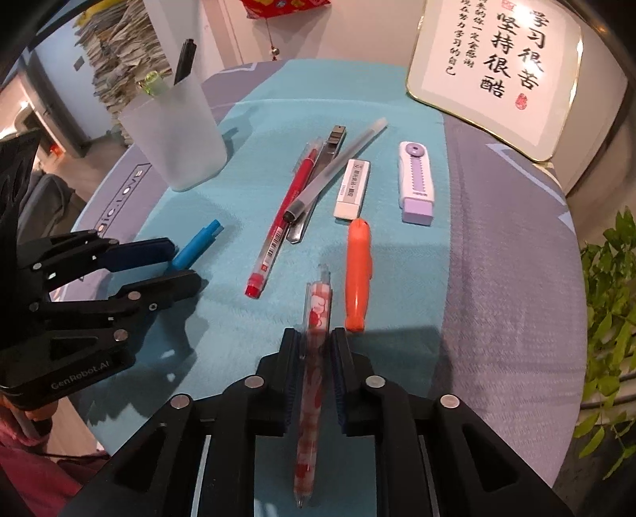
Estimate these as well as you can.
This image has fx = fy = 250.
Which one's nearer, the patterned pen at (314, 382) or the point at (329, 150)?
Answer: patterned pen
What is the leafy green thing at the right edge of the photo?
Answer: Plant
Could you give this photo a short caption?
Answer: Robot grippers reach over a round table scattered with pens and other stationery.
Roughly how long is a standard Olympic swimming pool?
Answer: 50 metres
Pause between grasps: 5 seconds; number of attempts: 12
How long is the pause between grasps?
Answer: 5 seconds
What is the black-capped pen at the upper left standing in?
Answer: A frosted white cup
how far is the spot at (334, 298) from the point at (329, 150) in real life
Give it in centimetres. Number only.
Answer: 12.3
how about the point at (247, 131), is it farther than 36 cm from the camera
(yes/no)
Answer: No.
